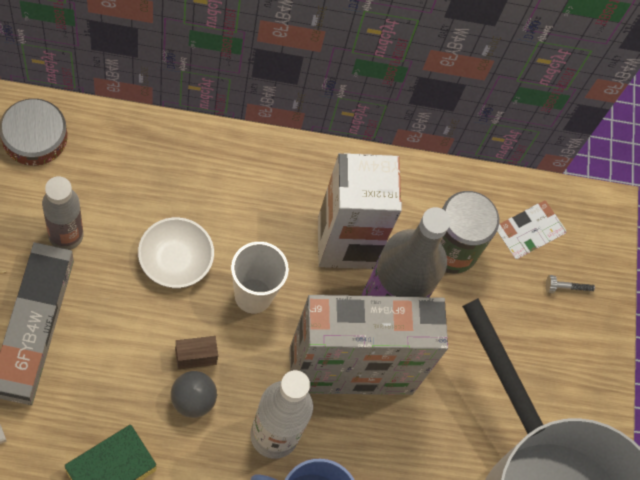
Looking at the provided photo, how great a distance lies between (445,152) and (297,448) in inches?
31.01

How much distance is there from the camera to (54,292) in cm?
147.9

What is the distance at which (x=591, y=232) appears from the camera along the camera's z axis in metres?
1.651

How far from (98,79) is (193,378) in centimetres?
75.1

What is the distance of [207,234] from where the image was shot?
1.552m

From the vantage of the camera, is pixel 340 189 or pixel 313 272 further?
pixel 313 272

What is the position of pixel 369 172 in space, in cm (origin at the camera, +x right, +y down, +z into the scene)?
(5.8, -7.9, 142.5)

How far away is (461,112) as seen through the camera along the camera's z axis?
1979 mm

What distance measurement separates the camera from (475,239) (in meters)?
1.502

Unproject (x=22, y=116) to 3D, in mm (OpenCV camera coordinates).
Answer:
(-385, -160, 1567)

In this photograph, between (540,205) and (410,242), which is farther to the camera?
(540,205)

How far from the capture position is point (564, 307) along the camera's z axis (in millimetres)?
1604

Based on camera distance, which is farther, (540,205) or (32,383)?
(540,205)

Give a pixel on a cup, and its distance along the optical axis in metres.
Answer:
(258,275), 1.547 metres

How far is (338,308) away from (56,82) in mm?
907

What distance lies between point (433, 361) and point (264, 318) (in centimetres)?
25.4

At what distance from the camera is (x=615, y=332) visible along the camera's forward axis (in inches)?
62.97

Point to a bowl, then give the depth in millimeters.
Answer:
[176, 252], 1557 millimeters

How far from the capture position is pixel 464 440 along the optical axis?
151.7 cm
